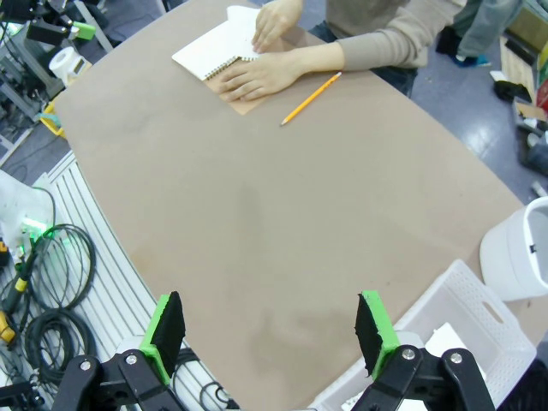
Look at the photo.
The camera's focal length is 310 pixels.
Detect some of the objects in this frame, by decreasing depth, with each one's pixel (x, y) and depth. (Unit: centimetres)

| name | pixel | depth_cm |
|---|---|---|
| white paper | [497, 75] | 162.6 |
| white paper | [242, 19] | 68.3 |
| white paper | [211, 50] | 64.8 |
| white paper | [444, 338] | 40.0 |
| white plastic basket | [495, 337] | 38.2 |
| white bucket | [514, 253] | 33.2 |

